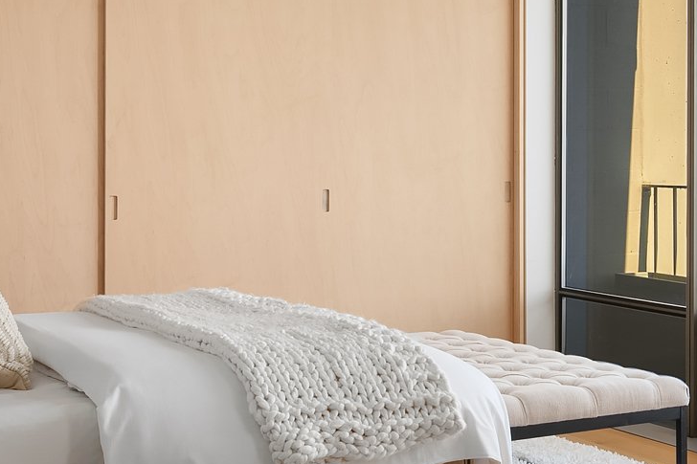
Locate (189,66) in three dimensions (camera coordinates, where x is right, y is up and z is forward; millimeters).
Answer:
(-682, 718, 5605)

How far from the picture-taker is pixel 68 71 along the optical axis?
5.43m

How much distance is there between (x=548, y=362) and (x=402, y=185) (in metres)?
1.93

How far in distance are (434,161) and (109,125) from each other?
5.04 ft

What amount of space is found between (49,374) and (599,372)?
1.67 m

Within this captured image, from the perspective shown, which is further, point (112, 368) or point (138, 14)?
point (138, 14)

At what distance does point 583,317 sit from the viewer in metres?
6.16

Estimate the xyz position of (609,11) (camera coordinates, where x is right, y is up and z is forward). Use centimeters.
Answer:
(122, 104, 587)

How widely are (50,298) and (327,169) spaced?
1.32 meters

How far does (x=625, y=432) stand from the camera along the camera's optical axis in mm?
5422

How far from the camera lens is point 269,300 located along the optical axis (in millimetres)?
4188

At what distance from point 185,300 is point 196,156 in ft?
4.82

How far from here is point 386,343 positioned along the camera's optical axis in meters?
3.43

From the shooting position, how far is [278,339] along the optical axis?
3.44m

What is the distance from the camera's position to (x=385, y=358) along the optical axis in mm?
3377

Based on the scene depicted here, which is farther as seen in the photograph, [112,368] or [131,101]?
[131,101]

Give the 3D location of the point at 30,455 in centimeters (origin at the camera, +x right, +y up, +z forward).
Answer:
(-72, -51, 307)

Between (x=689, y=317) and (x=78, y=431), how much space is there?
2.91m

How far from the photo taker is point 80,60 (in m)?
5.45

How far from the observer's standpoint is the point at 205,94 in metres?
5.63
